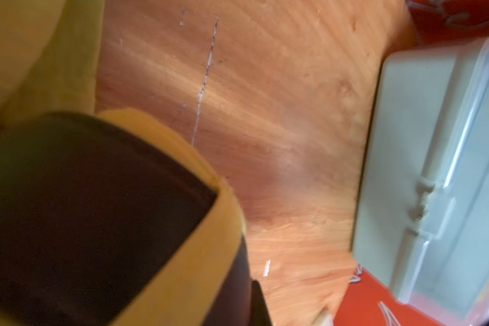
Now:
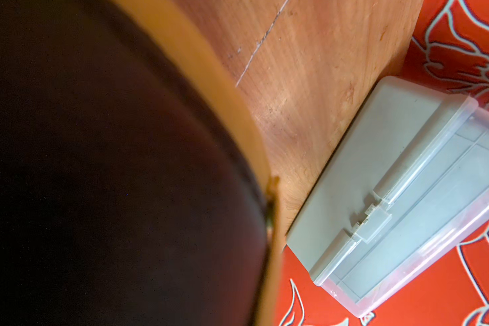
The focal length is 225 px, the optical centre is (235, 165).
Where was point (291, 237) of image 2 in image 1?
[356, 253]
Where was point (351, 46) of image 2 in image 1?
[313, 52]
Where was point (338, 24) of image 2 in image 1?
[282, 45]
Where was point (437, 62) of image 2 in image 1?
[459, 13]
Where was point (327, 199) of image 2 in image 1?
[376, 199]
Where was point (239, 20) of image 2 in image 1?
[173, 87]
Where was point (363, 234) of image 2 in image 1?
[431, 229]
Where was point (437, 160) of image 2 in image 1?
[486, 119]
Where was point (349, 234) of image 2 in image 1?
[415, 233]
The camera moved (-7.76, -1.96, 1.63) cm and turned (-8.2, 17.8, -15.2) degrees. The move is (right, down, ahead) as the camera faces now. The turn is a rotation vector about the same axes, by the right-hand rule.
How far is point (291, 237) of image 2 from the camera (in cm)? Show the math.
In image 1: (356, 253)
Lens distortion: small, but non-square pixels can throw off triangulation
Depth by eye ≈ 50.9 cm
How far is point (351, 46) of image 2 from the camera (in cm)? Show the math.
In image 1: (313, 52)
Lens distortion: small, but non-square pixels can throw off triangulation
Depth by eye ≈ 23.1 cm
